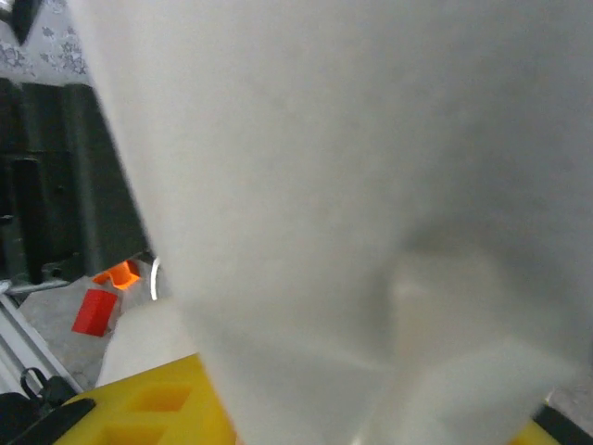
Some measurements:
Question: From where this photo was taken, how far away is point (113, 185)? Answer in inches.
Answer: 4.6 inches.

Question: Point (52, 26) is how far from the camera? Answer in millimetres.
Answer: 516 millimetres.

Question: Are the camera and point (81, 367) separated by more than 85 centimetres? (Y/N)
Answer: N.

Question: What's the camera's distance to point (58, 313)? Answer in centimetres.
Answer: 54.8 centimetres.

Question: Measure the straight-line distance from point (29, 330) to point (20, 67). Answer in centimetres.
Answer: 38.8 centimetres.

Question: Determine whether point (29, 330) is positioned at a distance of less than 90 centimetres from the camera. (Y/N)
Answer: Y.

